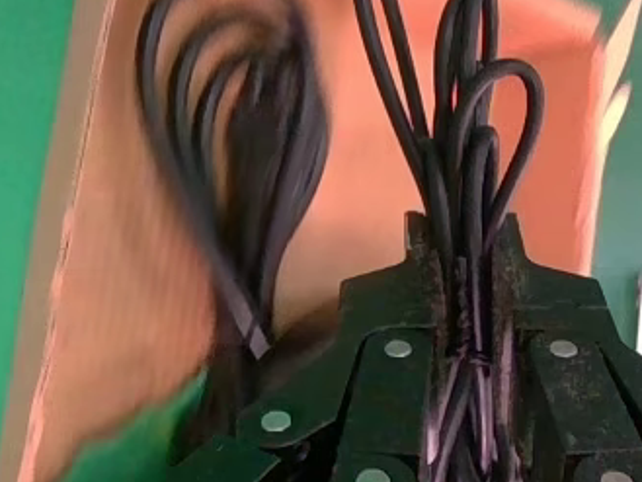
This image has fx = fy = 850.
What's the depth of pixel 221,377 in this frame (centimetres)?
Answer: 27.8 cm
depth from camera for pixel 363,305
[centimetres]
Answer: 12.7 cm
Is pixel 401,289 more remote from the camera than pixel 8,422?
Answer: no
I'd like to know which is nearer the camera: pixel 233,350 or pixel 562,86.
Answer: pixel 233,350
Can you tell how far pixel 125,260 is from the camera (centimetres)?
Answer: 26.5 cm
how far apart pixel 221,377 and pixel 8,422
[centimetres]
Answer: 6.4 cm
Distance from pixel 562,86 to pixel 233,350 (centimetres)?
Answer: 17.1 cm
